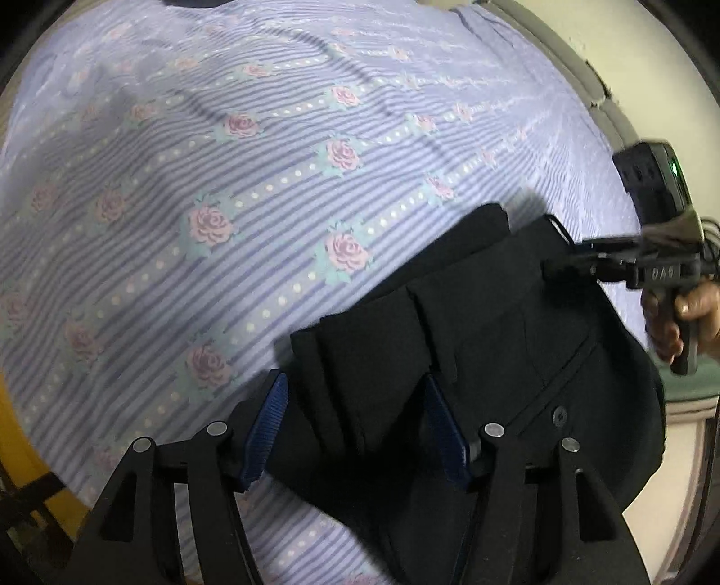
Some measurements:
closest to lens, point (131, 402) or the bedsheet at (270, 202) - point (131, 402)
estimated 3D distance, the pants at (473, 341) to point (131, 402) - 170 millimetres
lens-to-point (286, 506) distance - 100 millimetres
